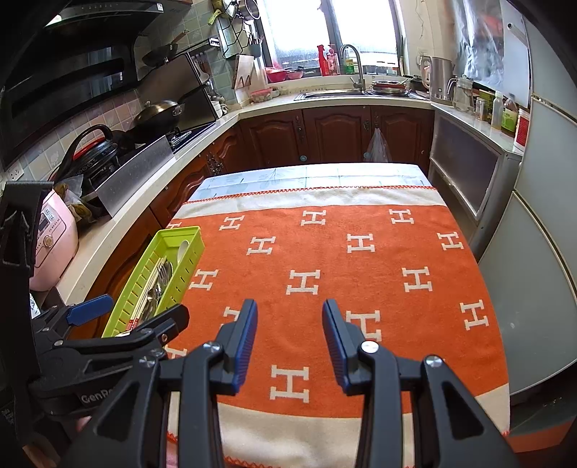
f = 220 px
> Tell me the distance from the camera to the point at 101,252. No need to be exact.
approx. 349 mm
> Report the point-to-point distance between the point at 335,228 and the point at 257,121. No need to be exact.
approx. 976 mm
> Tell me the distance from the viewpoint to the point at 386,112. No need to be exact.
approx. 918 mm
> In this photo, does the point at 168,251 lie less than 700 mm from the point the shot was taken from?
yes
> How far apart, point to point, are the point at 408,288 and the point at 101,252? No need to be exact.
approx. 586 mm
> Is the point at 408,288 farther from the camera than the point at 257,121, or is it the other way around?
the point at 257,121
